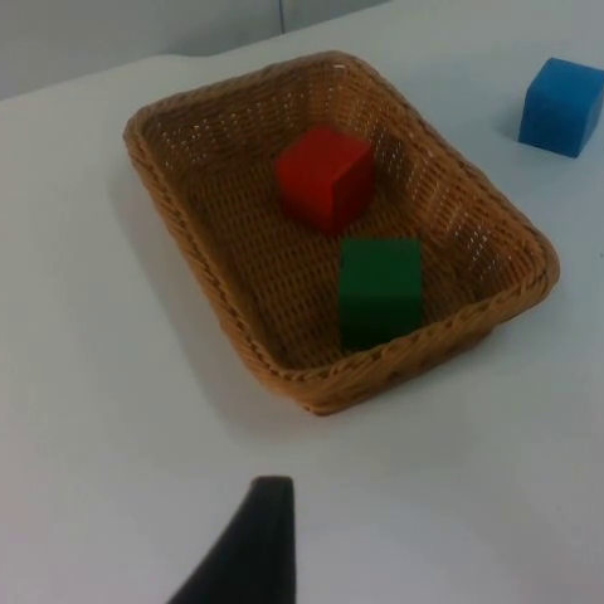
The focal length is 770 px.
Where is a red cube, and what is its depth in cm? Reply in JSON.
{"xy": [325, 178], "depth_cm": 51.5}
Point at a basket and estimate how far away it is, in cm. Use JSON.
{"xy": [336, 391], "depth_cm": 41.1}
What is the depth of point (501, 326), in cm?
50.5
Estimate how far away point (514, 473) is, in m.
0.437
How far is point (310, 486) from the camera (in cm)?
43.7
